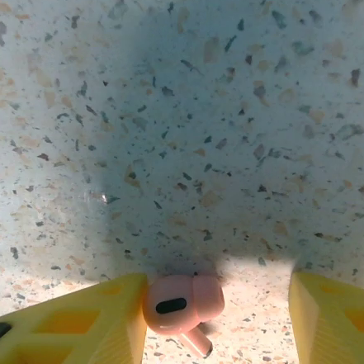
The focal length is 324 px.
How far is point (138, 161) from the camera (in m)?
0.080
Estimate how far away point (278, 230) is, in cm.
8.5
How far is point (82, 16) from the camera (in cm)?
6.7
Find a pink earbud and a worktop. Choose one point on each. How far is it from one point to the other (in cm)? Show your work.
Pink earbud: pixel (182, 301), depth ≈ 8.5 cm
Worktop: pixel (221, 117), depth ≈ 7.4 cm
Gap across the image ≈ 4.8 cm
Depth gap = 8.5 - 7.4 = 1.1 cm
Total distance = √(gap across the image² + depth gap²) = √(4.8² + 1.1²) = 4.9 cm
